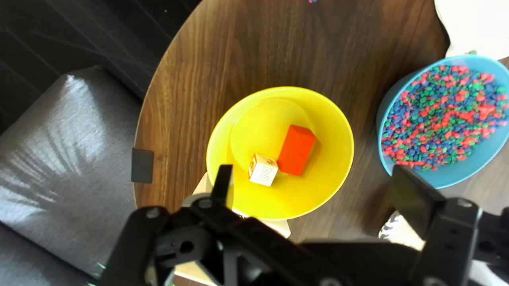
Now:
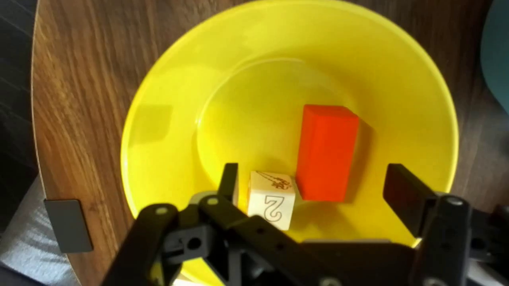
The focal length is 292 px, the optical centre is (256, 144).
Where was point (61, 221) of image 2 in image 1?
[138, 162]
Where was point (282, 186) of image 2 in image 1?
[271, 163]
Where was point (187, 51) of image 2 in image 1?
[253, 98]
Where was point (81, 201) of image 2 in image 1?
[154, 153]
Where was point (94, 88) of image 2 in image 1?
[183, 94]
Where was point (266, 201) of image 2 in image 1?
[263, 169]
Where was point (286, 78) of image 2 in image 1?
[285, 109]
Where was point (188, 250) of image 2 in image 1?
on the gripper
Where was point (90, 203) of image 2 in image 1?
[159, 155]
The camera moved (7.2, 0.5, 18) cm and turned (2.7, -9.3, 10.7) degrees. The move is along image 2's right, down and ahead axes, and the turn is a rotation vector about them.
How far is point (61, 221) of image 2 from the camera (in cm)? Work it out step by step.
Same point in image 1: (138, 162)
Lens distortion: small
Without the rotation = (138, 162) rotated by (-2.7, 9.3, -10.7) degrees = (196, 191)
Shift in x = 196 - 61 = 135 px
Pixels from centre = 196 - 256 = -60 px
Depth = (focal length * move right - pixels from centre * move ahead) / shift = (292 * 7.2 - (-60) * 18) / 135 = (2102.4 - (-1080)) / 135 = 3182.4 / 135 = 23.6 cm
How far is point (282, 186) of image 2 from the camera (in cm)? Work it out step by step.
Same point in image 1: (271, 163)
Lens distortion: small
Without the rotation = (271, 163) rotated by (-2.7, 9.3, -10.7) degrees = (324, 170)
Shift in x = 324 - 282 = 42 px
Pixels from centre = 324 - 256 = 68 px
Depth = (focal length * move right - pixels from centre * move ahead) / shift = (292 * 7.2 - 68 * 18) / 42 = (2102.4 - 1224) / 42 = 878.4 / 42 = 20.9 cm
